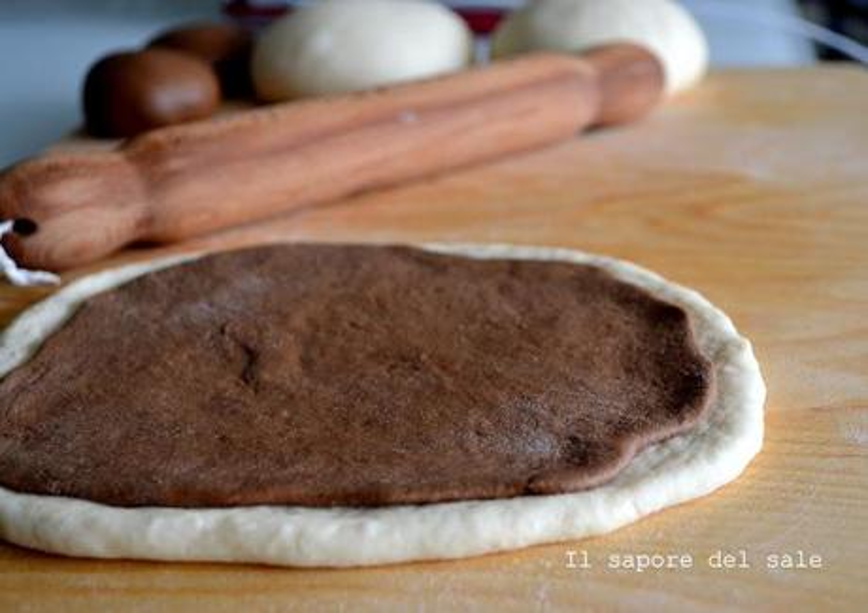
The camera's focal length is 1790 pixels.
[request] Estimate the physical length of the dark brown round object at (148,91) from the picture. Give it in centimeters. Use a full sentence.
[reply] In the real world, the longest dimension of the dark brown round object at (148,91) is about 6.3 cm.
[request] i need the depth for the dark brown round object at (148,91)
Give it in centimeters. Use a full sentence.
[reply] The camera sees the dark brown round object at (148,91) at a depth of 83.5 cm.
